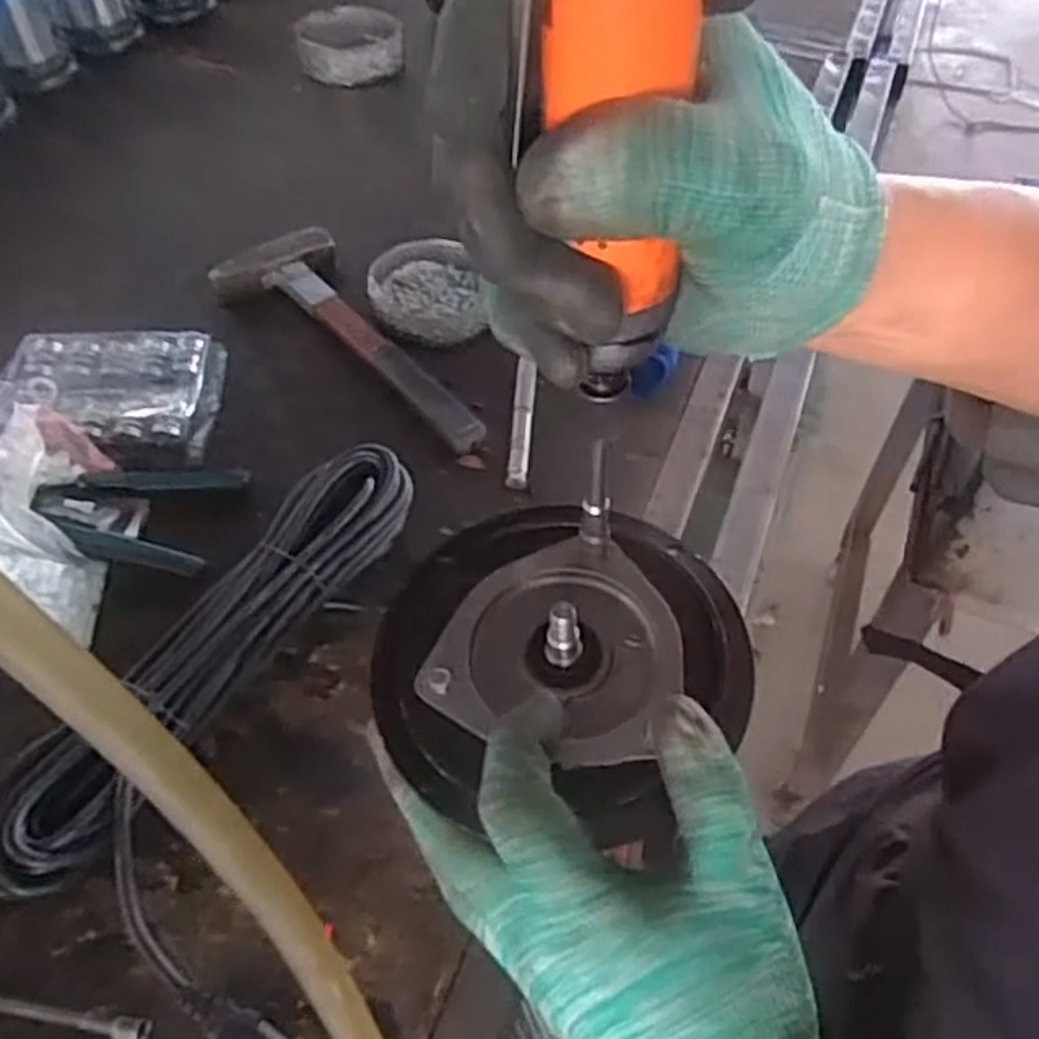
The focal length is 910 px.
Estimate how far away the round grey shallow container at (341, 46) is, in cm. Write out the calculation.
Edge pixels: (295, 46), (403, 46)
Actual size ≈ 15.0 cm
Size in pixels = 403 - 295 = 108 px
Distance = focal length · actual size / size in pixels = 910 · 15.0 / 108 = 126.4 cm
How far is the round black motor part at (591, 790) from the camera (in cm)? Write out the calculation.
Edge pixels: (368, 677), (755, 677)
Actual size ≈ 14.7 cm
Size in pixels = 755 - 368 = 387 px
Distance = focal length · actual size / size in pixels = 910 · 14.7 / 387 = 34.6 cm
